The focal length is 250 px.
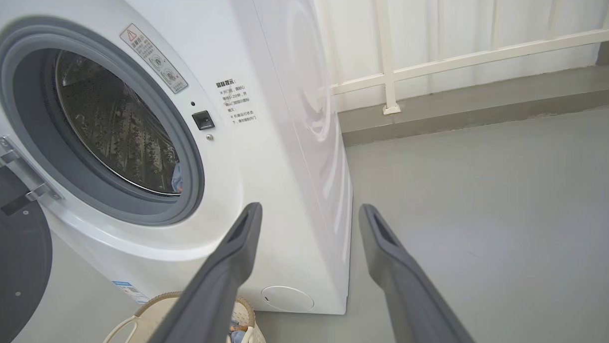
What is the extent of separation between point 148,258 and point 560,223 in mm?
870

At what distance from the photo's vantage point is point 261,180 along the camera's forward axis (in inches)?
12.08

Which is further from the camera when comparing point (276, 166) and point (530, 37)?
point (530, 37)

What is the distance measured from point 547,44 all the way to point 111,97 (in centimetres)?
135.1

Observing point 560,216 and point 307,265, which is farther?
point 560,216

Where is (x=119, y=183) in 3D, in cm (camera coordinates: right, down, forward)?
(-36.0, 2.3, 47.0)

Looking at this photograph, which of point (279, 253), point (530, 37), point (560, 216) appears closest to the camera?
point (279, 253)

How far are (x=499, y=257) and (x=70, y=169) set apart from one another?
84.0cm

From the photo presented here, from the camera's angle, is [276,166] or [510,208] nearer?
[276,166]

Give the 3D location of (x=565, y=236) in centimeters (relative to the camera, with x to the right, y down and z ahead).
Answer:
(54.6, 13.5, 49.6)

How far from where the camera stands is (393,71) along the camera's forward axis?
0.942 meters

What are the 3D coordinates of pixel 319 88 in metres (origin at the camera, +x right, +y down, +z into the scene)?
(0.029, -0.162, 0.481)

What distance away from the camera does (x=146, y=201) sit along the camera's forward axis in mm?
459

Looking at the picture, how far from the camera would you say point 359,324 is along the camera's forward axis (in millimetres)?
477

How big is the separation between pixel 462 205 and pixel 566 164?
321 mm

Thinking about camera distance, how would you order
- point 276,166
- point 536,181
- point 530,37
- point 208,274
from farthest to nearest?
1. point 530,37
2. point 536,181
3. point 276,166
4. point 208,274

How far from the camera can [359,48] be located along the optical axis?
37.48 inches

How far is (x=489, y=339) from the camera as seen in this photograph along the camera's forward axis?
1.303 ft

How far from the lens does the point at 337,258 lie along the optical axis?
1.493 feet

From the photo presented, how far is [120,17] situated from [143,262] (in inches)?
17.73

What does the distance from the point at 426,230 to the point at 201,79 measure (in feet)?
1.956

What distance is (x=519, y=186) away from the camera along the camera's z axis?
2.090 feet

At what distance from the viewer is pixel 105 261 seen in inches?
20.80
